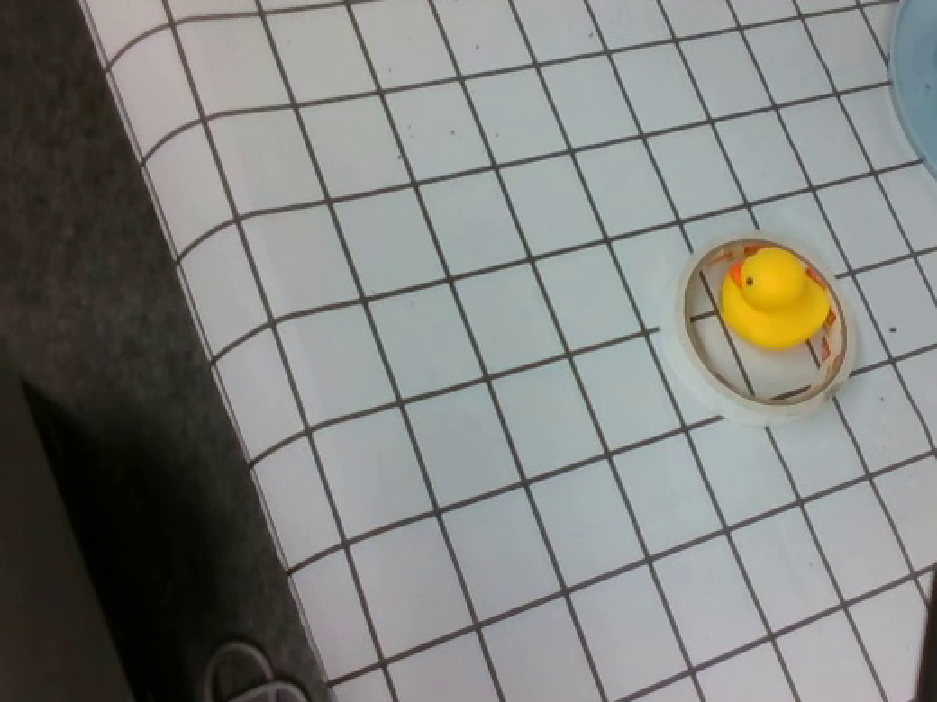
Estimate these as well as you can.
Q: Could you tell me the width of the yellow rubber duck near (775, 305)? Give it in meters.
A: Maybe 0.047 metres.
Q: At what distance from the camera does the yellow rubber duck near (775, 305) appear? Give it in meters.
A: I'd say 0.479 metres.
